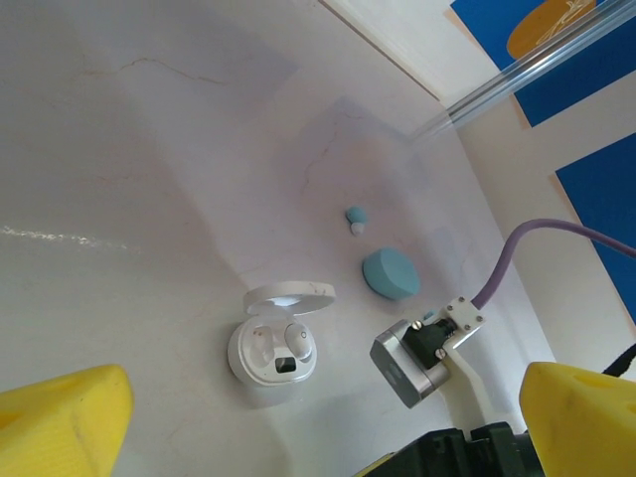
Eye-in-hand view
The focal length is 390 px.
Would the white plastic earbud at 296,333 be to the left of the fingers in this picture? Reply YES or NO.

YES

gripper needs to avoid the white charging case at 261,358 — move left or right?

right

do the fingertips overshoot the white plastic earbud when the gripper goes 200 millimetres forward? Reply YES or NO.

YES

